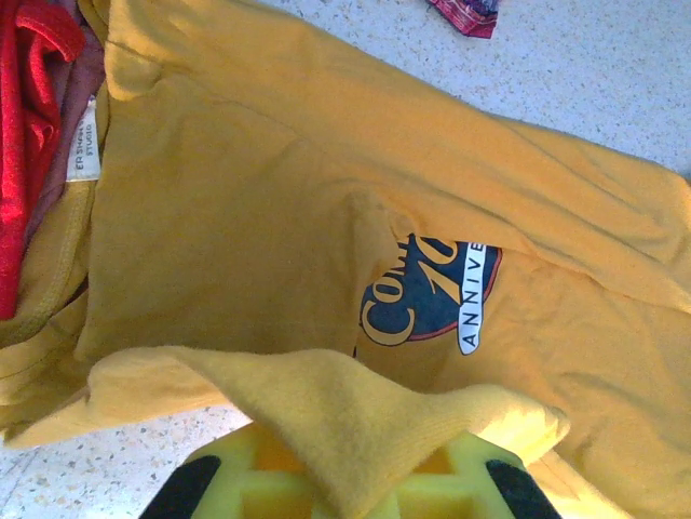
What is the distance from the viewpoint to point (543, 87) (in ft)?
1.162

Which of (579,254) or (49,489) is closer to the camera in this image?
(49,489)

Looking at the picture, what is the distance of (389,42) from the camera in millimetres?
301

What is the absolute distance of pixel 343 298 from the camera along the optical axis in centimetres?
24.8

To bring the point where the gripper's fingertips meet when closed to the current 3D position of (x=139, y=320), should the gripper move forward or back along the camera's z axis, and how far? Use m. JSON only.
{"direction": "forward", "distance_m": 0.128}

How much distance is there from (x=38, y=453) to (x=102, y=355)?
2.37 inches

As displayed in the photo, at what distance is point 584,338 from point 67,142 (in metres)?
0.393

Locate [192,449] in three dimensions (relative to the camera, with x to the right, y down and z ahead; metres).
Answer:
(-0.087, 0.108, 0.237)

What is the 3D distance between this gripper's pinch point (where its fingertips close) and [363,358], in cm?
18.7

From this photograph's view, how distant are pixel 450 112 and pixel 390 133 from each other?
56 mm

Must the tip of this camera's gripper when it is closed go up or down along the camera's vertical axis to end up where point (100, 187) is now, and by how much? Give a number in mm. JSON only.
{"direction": "up", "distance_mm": 70}

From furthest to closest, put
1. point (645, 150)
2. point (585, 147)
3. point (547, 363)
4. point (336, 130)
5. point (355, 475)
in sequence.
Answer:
1. point (645, 150)
2. point (585, 147)
3. point (547, 363)
4. point (336, 130)
5. point (355, 475)

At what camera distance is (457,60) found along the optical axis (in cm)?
32.3

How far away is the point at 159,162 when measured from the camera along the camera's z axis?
0.228 meters

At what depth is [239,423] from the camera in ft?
0.813

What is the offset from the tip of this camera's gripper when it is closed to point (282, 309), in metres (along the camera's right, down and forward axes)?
(-0.039, -0.004, 0.159)

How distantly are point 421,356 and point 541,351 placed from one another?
0.112m

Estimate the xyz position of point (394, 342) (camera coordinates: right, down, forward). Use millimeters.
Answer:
(33, 57, 287)

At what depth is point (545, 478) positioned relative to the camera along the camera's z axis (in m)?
0.299

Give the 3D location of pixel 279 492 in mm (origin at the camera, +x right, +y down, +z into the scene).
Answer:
(-9, 32, 58)

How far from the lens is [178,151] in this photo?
0.238 m

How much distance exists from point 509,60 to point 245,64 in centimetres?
21.6

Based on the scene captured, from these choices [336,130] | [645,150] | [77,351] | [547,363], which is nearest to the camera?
[77,351]

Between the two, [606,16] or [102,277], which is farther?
[606,16]

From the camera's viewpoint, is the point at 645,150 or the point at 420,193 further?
the point at 645,150

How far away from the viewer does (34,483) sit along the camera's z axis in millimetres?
210

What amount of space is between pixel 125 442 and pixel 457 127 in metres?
0.299
